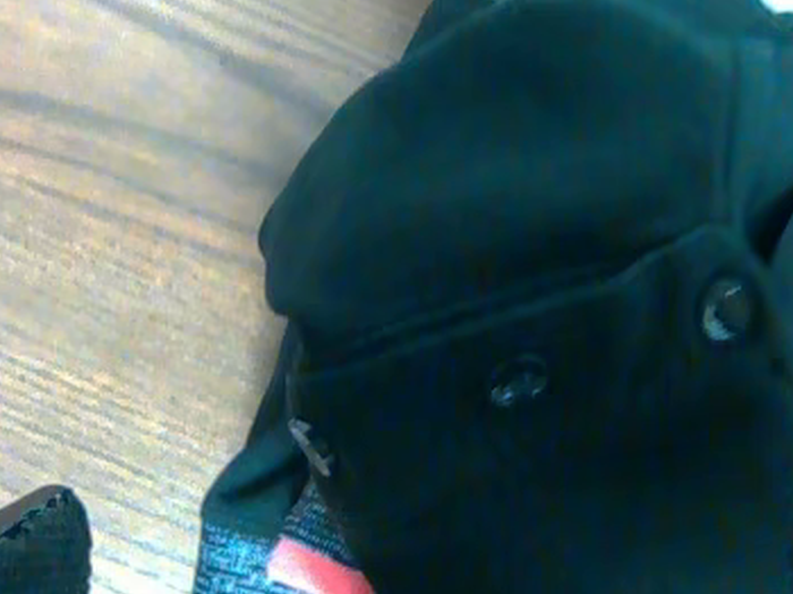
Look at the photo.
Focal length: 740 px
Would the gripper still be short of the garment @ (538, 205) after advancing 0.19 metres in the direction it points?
no

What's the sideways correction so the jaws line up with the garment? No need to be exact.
right: 0.03 metres

